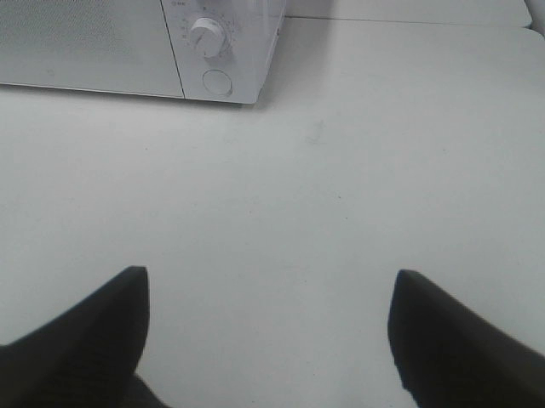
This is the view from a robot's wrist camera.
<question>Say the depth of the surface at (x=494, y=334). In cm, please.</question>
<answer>About 8.9 cm from the camera.</answer>
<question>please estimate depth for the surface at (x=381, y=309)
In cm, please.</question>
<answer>The surface at (x=381, y=309) sits about 36.3 cm away.</answer>
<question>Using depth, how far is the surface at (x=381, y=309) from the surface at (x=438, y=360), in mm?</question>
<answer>approx 281 mm</answer>
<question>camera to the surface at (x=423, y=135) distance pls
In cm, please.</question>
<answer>49.6 cm.</answer>
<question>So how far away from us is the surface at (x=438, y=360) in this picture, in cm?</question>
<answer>Around 9.6 cm.</answer>
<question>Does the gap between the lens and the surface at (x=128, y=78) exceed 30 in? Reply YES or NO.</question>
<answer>NO</answer>
